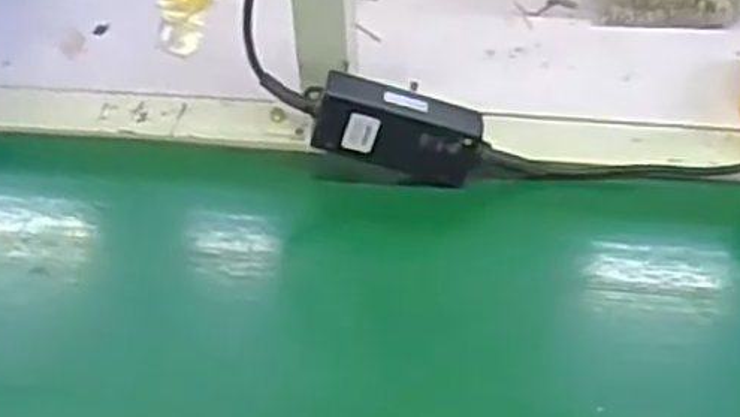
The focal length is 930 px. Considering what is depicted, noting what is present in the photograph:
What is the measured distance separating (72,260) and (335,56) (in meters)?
0.233

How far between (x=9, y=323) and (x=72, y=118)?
0.663 feet

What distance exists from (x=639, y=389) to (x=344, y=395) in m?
0.187

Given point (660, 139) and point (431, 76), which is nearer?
point (660, 139)

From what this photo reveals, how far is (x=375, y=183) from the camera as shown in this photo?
0.688 meters

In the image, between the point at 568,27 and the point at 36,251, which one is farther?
the point at 568,27

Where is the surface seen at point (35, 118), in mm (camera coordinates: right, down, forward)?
(-264, -69, 743)

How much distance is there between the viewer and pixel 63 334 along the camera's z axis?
59.7 centimetres

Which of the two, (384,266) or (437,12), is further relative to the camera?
(437,12)

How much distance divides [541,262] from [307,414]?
0.193 meters

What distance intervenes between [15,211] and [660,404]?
0.466 m

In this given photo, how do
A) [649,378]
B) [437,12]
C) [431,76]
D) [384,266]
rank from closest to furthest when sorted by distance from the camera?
1. [649,378]
2. [384,266]
3. [431,76]
4. [437,12]

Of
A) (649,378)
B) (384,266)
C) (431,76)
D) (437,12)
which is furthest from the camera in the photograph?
(437,12)

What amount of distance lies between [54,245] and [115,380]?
0.126 m

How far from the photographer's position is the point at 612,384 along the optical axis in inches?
22.80

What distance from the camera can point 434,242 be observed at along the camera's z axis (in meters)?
0.656

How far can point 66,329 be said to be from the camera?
23.61 inches

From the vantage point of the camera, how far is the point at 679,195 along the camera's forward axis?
0.662 m

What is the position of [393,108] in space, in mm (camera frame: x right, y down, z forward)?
(17, -68, 649)

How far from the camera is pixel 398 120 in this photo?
2.133ft

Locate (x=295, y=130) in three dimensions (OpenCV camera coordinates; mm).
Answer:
(-57, -58, 723)

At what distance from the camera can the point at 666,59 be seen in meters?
0.791

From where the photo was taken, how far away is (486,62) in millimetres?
796
